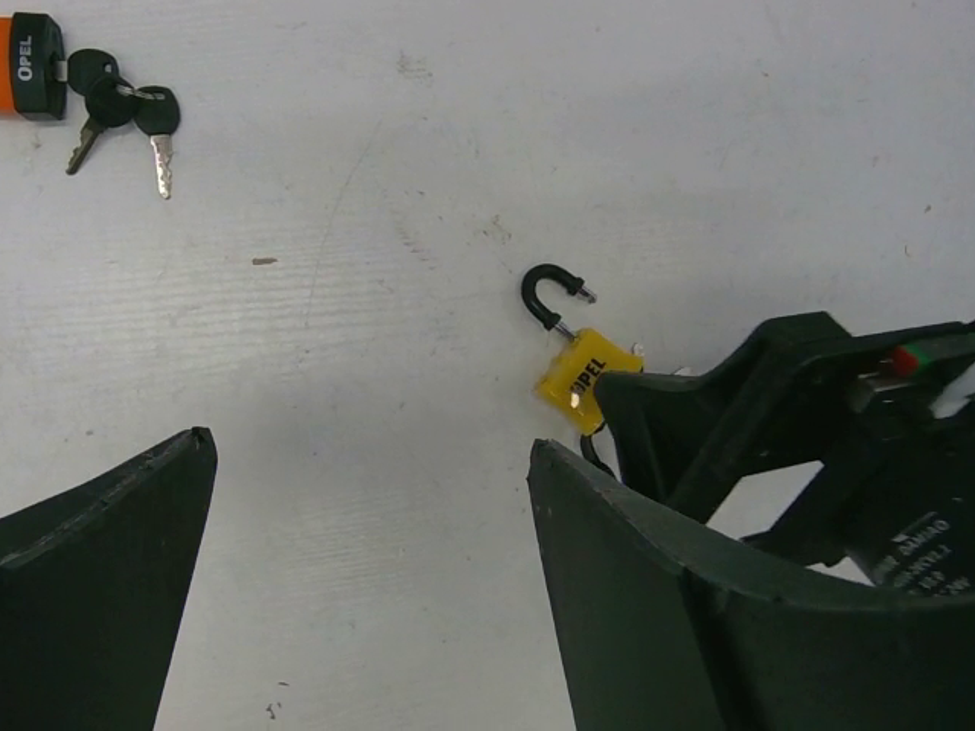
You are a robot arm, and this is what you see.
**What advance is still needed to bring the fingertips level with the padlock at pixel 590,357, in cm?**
14.2 cm.

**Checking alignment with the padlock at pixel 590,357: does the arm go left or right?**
Right.

